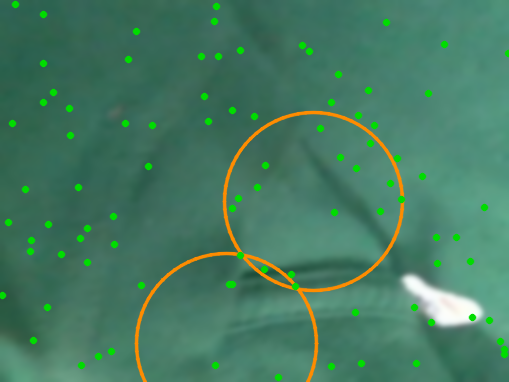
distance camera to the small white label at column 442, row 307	6 inches
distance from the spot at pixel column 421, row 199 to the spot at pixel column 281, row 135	2 inches
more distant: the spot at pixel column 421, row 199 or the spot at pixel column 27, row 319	The spot at pixel column 421, row 199
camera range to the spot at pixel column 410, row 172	6 inches
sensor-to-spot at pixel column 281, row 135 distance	5 inches
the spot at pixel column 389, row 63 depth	5 inches
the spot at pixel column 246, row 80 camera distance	5 inches
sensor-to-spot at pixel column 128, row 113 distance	4 inches
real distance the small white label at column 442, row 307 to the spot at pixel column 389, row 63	3 inches
